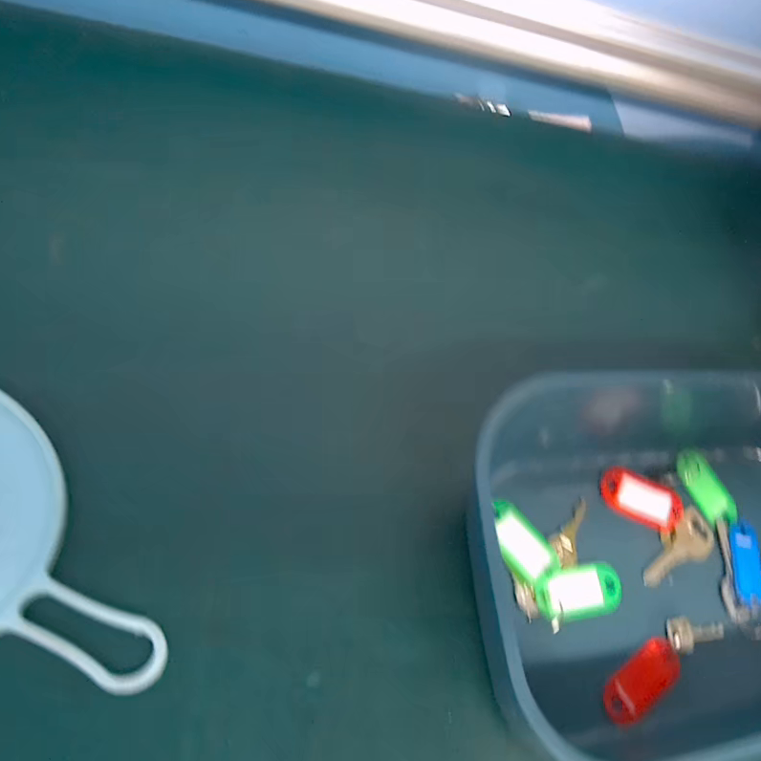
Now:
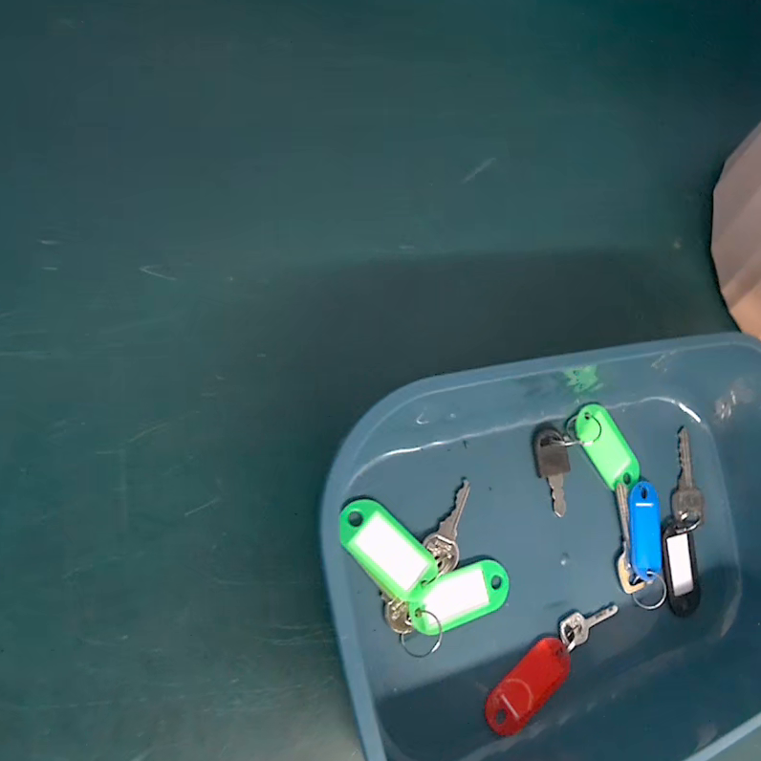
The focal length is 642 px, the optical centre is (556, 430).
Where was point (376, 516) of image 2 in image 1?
[509, 514]
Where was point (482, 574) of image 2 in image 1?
[597, 574]
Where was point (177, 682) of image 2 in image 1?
[353, 620]
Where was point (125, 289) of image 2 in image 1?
[349, 340]
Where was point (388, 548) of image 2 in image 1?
[519, 539]
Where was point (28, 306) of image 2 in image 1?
[290, 345]
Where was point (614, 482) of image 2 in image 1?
[714, 517]
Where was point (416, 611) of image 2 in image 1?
[542, 595]
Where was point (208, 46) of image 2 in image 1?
[414, 204]
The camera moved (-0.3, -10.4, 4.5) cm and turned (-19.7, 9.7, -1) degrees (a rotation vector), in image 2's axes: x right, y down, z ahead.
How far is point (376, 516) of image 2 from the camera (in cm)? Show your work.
In image 1: (509, 514)
Lens distortion: small
Without the rotation = (509, 514) rotated by (19.7, -9.7, 1) degrees = (395, 287)
Shift in y = 287 - 516 = -229 px
Pixels from centre = 287 - 430 = -143 px
Depth = (focal length × move down - pixels from centre × move ahead) / shift = (642 × (-10.4) - (-143) × 4.5) / (-229) = (-6676.8 - (-643.5)) / (-229) = -6033.3 / (-229) = 26.3 cm
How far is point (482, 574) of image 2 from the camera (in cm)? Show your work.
In image 1: (597, 574)
Lens distortion: small, but non-square pixels can throw off triangulation
Estimated depth ≈ 28.7 cm
